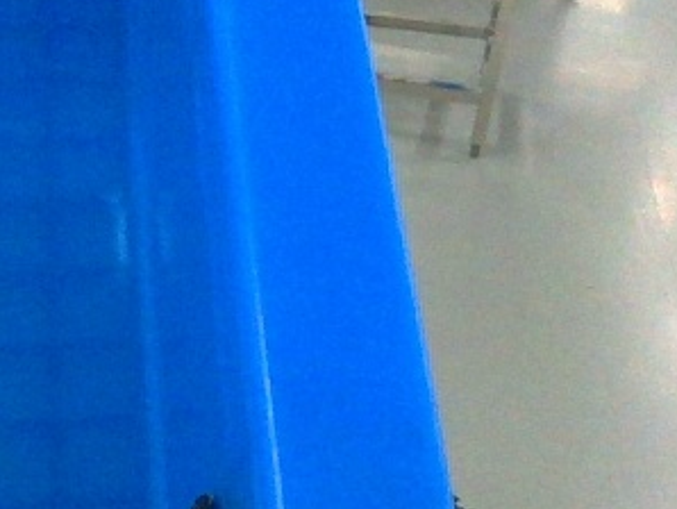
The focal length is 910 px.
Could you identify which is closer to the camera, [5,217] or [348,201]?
[348,201]

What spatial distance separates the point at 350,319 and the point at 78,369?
16.5 centimetres

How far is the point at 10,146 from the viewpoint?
24.7 centimetres

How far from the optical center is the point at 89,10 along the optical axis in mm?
267

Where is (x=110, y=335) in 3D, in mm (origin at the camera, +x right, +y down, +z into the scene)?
(-60, 21, 232)

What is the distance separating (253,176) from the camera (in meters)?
0.082

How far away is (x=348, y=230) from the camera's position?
81 millimetres

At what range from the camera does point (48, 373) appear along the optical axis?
22.4cm

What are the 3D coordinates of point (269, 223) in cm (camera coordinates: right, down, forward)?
(-0.6, -0.3, 8.0)

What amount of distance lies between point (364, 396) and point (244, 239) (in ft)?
0.056

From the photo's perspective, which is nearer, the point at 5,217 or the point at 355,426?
the point at 355,426

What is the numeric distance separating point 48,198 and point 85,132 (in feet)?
0.074

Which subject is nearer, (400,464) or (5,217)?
(400,464)

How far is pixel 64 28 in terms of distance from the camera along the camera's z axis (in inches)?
10.30

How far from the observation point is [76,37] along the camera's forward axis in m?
0.262

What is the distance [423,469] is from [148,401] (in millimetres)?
165

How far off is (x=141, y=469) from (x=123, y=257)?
5.8 cm

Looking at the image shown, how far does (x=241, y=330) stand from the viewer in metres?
0.079

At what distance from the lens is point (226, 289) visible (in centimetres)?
8.6

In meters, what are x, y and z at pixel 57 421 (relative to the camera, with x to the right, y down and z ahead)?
(-0.070, 0.042, 0.219)

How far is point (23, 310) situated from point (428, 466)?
0.587 ft
